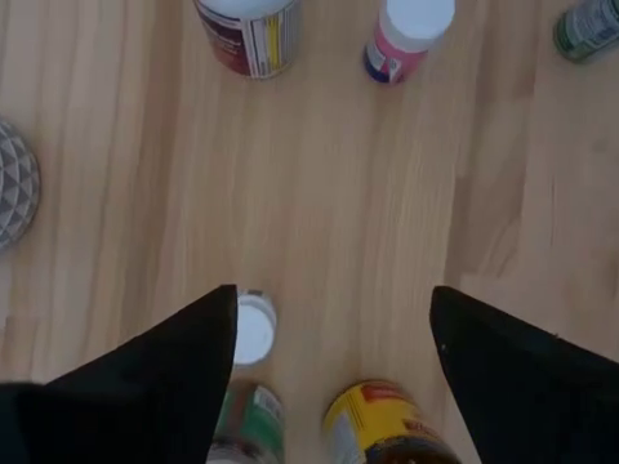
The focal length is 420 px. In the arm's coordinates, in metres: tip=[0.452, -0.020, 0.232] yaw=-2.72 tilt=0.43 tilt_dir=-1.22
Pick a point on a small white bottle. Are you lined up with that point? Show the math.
Small white bottle: at (406, 43)
Where the gripper would land: (311, 284)
Gap right in the picture ≈ 0.052 m
Gap up in the picture ≈ 0.140 m
Picture right, in the arm's axes = (cos(yaw), sin(yaw)) = (cos(-2.72), sin(-2.72)) = (-0.912, -0.409)
Picture up, in the arm's axes = (-sin(yaw), cos(yaw)) = (0.409, -0.912)
Move = gap right · picture right + gap up · picture up = 0.052 · (-0.912, -0.409) + 0.140 · (0.409, -0.912) = (0.010, -0.149) m
Target = tip + move = (0.452, -0.020) + (0.010, -0.149) = (0.462, -0.169) m
Distance to move = √(0.010² + (-0.149)²) = 0.149 m
Lined up (within 0.02 m)? 0.149 ≥ 0.02, so no
